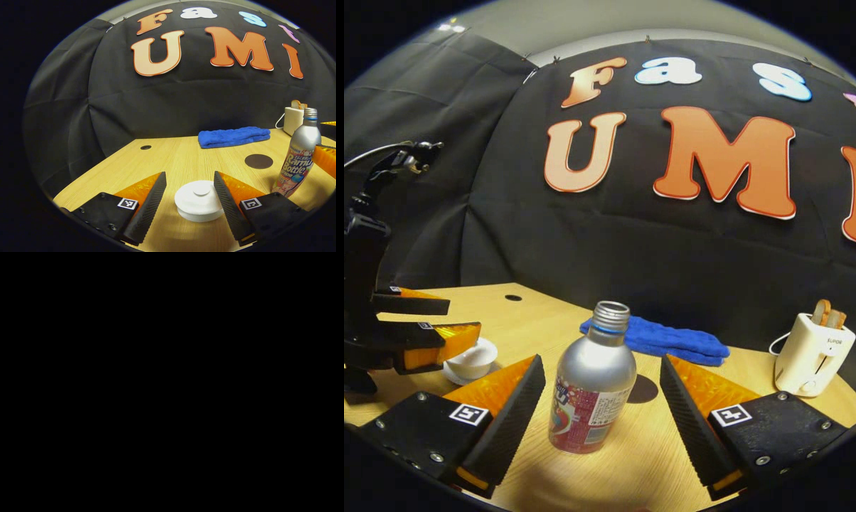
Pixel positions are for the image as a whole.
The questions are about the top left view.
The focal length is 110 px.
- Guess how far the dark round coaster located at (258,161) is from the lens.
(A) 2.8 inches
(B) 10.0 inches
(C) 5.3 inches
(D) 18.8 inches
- B
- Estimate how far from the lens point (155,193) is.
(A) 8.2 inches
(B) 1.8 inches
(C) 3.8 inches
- C
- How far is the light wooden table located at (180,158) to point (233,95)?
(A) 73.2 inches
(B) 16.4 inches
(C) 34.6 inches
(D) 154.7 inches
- B
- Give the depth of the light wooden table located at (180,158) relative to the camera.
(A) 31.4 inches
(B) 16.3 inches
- B
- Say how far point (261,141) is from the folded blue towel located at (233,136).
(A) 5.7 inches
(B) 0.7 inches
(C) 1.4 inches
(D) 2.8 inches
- A
